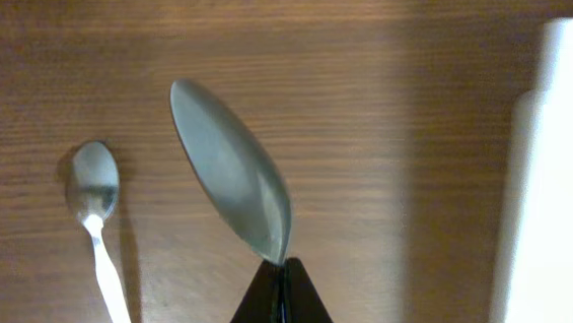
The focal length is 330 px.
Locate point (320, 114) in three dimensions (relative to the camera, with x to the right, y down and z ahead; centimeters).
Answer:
(1.8, -2.5, 17.2)

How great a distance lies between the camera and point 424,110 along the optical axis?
0.17m

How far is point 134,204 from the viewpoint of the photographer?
0.599ft

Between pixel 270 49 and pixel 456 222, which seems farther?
pixel 456 222

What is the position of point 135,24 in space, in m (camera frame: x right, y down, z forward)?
(-0.075, -0.067, 0.161)

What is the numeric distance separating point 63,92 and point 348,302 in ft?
0.65

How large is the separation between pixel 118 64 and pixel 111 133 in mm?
36

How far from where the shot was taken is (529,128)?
17.5 centimetres

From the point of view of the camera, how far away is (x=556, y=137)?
0.18m

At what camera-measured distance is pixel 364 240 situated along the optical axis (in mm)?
189

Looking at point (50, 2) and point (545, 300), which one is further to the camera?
point (545, 300)

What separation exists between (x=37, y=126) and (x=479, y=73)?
23.2 centimetres

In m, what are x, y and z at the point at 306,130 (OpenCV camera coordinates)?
(0.011, -0.016, 0.174)

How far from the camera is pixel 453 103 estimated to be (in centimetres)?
17.1

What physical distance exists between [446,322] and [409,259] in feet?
0.17

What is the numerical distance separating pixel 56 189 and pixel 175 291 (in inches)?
3.48

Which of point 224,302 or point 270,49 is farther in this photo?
point 224,302

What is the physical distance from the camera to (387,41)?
0.537 ft

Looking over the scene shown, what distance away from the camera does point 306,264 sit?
0.19 meters

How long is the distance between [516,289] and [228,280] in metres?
0.17

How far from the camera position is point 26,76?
6.53 inches
